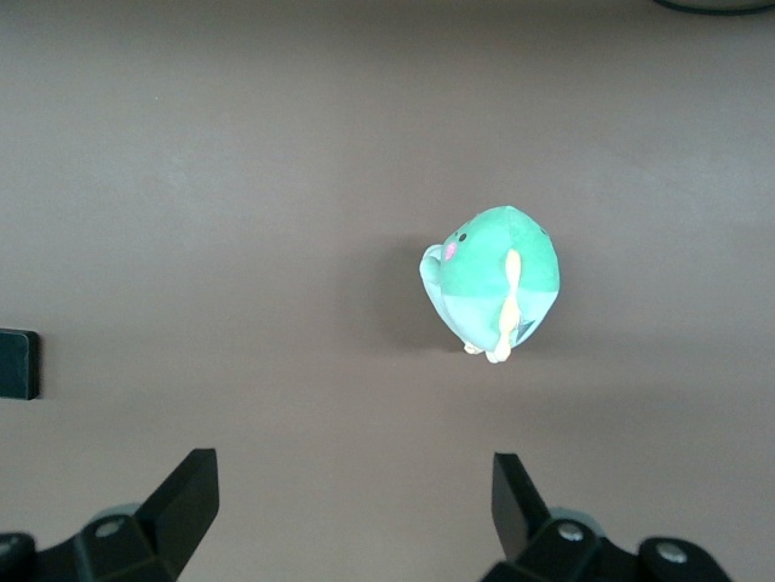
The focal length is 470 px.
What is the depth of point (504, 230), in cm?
38.9
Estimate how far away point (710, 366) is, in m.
0.559
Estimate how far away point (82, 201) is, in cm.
55.7
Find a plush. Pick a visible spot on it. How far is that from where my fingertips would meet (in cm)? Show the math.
Where the fingertips would meet: at (359, 463), depth ~ 16.4 cm
Plush: at (491, 279), depth ~ 38.5 cm
Ahead = object depth - fingertip depth = 38.5 - 16.4 = 22.1 cm
Right of the fingertips ~ 9.3 cm
Down from the fingertips ~ -7.1 cm
Distance = sqrt(ahead**2 + right**2 + down**2) = sqrt(22.1**2 + 9.3**2 + (-7.1)**2) = 25.0 cm
